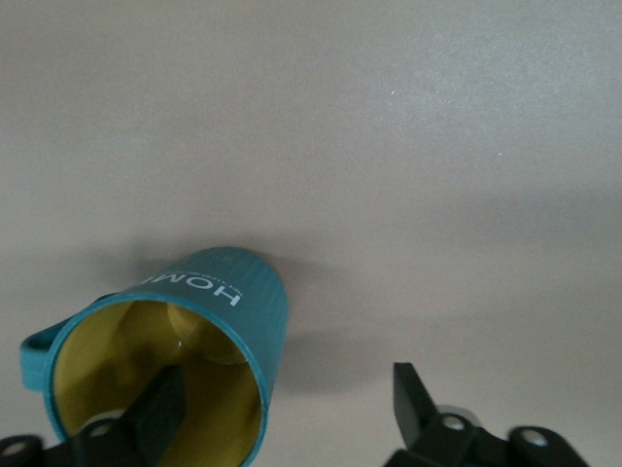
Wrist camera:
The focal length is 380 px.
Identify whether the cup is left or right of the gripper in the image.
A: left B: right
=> A
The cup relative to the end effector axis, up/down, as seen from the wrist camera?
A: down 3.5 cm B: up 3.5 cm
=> B
